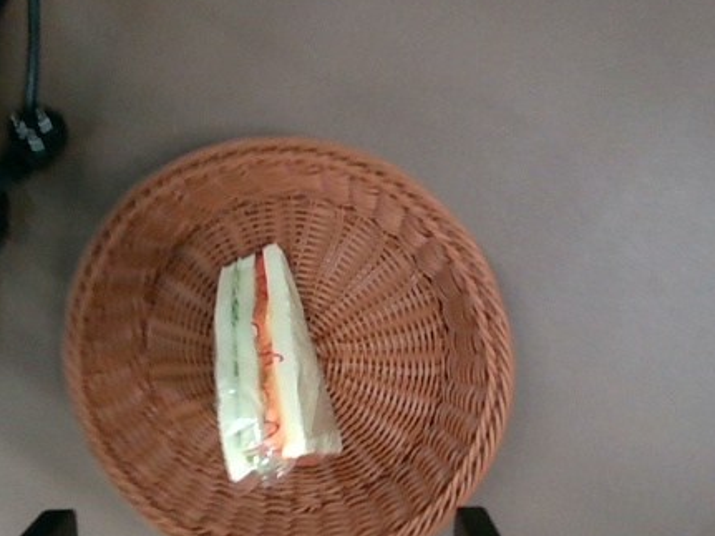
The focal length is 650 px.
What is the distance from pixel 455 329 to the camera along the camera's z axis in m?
0.429

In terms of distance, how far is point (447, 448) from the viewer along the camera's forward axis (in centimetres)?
42.6

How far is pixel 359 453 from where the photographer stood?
17.95 inches

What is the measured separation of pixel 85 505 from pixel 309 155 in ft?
1.102

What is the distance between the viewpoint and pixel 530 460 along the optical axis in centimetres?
45.7

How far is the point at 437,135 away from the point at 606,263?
0.142 meters

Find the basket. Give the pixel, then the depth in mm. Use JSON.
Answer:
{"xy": [410, 347], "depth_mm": 439}

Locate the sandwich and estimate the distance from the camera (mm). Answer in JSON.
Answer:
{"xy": [269, 372], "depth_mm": 367}

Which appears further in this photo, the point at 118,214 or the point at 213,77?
the point at 213,77

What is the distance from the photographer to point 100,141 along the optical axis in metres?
0.459

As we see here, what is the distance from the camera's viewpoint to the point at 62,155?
1.517 ft

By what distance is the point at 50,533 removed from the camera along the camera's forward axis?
127 mm

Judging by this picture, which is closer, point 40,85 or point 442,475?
point 442,475

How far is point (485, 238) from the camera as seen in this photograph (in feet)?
1.445

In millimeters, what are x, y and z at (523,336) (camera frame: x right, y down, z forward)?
(115, 48, 446)

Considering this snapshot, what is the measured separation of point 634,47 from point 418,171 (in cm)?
15.5

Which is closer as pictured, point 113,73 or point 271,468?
point 271,468

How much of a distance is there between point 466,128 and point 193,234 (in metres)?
0.199

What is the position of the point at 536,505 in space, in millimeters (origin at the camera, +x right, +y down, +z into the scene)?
(131, 174, 461)
